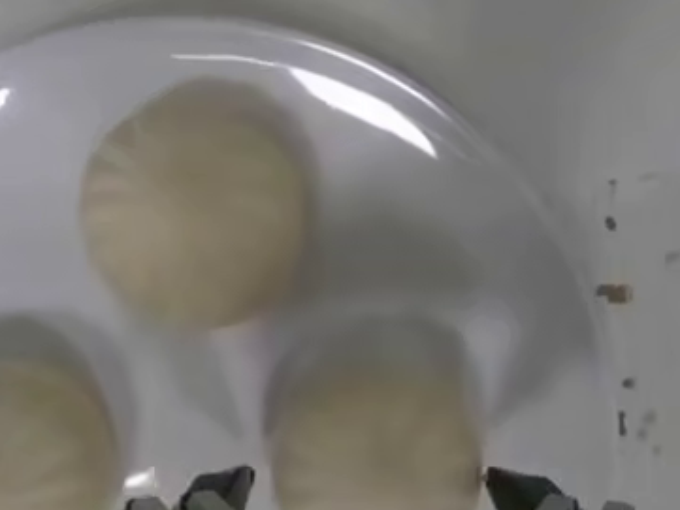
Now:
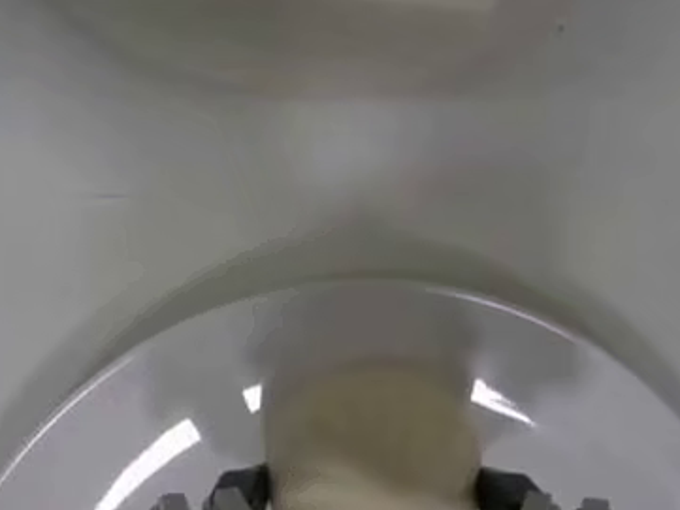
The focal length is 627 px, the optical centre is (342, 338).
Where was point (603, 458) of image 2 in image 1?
[436, 212]
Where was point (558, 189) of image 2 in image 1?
out of view
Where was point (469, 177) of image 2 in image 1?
out of view
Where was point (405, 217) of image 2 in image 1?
out of view
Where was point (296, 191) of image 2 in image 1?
out of view
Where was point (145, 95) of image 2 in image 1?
out of view
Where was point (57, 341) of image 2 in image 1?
out of view
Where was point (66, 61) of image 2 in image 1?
out of view
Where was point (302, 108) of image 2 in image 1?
out of view
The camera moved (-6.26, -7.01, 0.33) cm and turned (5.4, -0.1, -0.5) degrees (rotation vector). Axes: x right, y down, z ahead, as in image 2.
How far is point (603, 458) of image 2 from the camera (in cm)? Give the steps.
In image 1: (436, 212)
Lens distortion: small
Without the rotation = (436, 212) rotated by (-5.4, 0.1, 0.5) degrees = (437, 273)
Shift in y = 273 - 458 = -185 px
Pixels from centre = 273 - 338 = -65 px
Depth = (focal length · move down - pixels from centre · move ahead) / shift = (627 · (-7.01) - (-65) · 0.33) / (-185) = (-4395.27 - (-21.45)) / (-185) = -4373.82 / (-185) = 23.6 cm
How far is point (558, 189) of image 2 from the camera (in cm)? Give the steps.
In image 1: out of view, so can't triangulate
Estimated depth ≈ 26.0 cm
